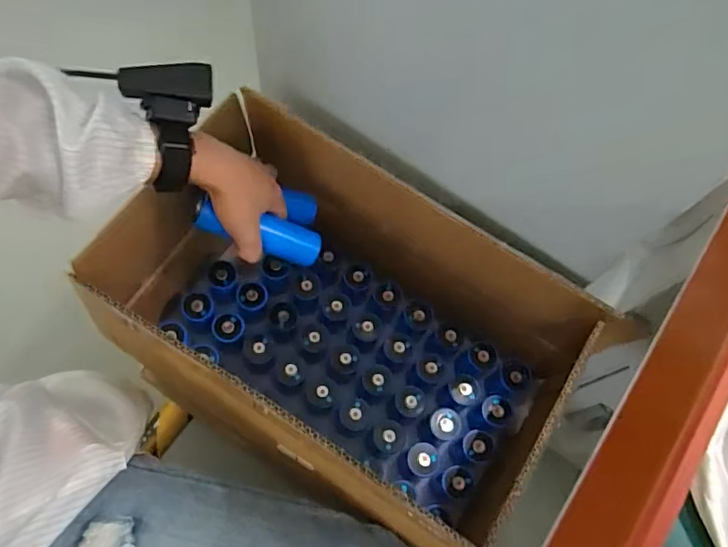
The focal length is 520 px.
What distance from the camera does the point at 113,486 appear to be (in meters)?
0.40

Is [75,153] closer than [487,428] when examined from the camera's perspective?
Yes

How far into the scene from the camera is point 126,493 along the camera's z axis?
0.40m

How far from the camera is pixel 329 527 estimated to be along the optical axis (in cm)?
46.5

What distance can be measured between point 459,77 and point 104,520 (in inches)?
24.40

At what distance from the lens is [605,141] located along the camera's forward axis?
2.473 ft

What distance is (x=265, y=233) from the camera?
54.0 cm

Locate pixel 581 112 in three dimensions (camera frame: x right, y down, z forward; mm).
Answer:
(282, -208, 724)

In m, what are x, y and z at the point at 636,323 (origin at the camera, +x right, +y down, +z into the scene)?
(0.251, 0.048, 0.500)

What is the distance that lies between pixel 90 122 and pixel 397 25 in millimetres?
371

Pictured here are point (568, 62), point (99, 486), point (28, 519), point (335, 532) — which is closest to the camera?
point (28, 519)

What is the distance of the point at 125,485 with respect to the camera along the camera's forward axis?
40.8 centimetres

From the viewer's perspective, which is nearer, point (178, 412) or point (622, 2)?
point (622, 2)

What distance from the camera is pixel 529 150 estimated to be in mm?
782

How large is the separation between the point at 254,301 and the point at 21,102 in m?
0.36

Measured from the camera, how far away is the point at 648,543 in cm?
25.8

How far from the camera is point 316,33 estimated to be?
597mm

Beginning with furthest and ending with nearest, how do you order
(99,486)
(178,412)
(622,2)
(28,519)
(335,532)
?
(178,412)
(622,2)
(335,532)
(99,486)
(28,519)

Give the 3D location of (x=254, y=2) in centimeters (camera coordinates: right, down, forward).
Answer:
(-11.2, -27.0, 54.4)

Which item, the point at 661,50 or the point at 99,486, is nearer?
the point at 99,486

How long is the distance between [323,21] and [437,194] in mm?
223

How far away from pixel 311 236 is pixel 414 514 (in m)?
0.30

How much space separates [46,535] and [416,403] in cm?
41.0
